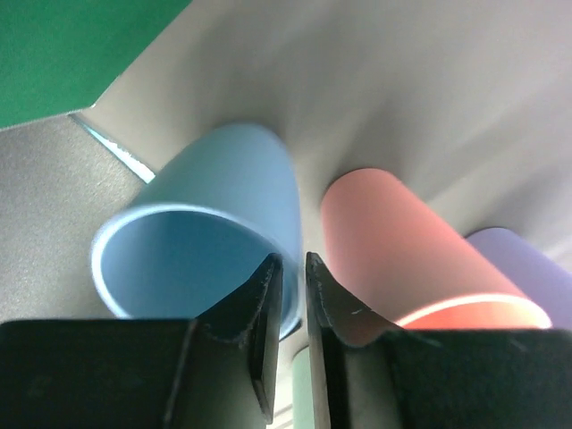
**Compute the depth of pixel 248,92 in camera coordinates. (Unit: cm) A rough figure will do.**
20

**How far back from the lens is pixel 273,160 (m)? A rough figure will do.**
0.17

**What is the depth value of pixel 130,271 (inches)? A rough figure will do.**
6

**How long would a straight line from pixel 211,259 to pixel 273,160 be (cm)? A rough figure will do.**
6

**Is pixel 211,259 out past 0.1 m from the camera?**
Yes.

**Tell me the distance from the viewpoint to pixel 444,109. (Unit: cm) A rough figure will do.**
21

